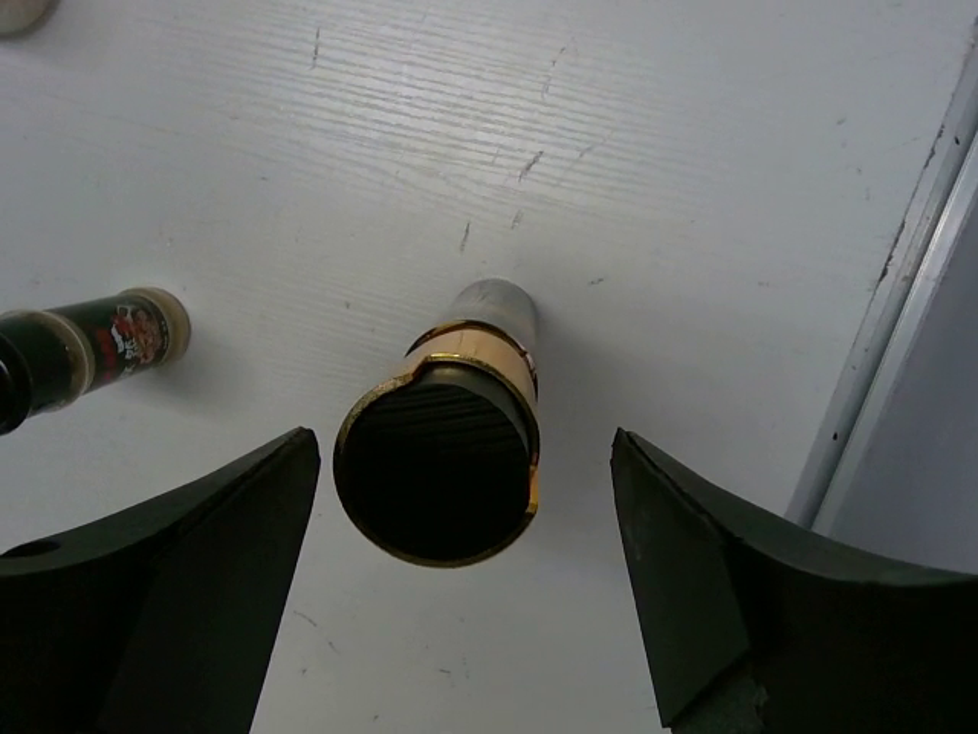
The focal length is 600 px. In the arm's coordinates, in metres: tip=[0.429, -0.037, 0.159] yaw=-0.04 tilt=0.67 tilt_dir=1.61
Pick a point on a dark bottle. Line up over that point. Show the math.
Dark bottle: pixel (63, 352)
Going straight down, the gripper lands at: (464, 442)
Gap right in the picture: about -0.155 m
Gap up in the picture: about 0.008 m
Picture right, in the arm's axes = (cos(yaw), sin(yaw)) = (cos(-0.04), sin(-0.04)) = (0.999, -0.040)
Picture up, in the arm's axes = (-sin(yaw), cos(yaw)) = (0.040, 0.999)
Move = gap right * picture right + gap up * picture up = -0.155 * (0.999, -0.040) + 0.008 * (0.040, 0.999) = (-0.155, 0.014) m
Target = tip + move = (0.429, -0.037) + (-0.155, 0.014) = (0.274, -0.023) m
Length of the move = sqrt((-0.155)^2 + 0.014^2) = 0.156 m
Lined up before the move (within 0.02 m)? 0.156 >= 0.02, so no
